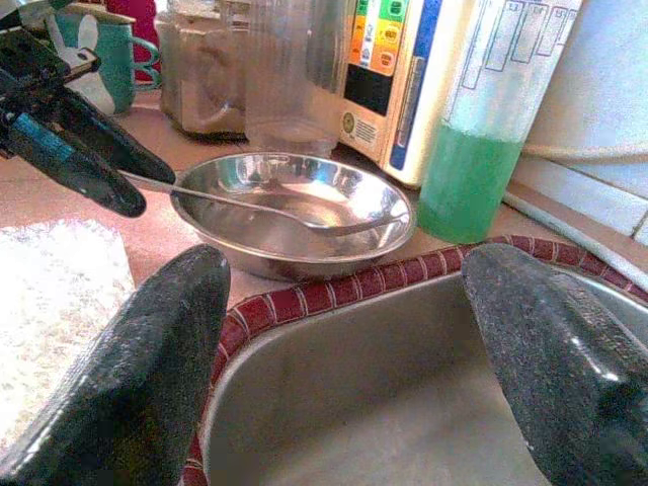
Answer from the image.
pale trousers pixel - No pale trousers in view
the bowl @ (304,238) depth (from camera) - 11.7 in
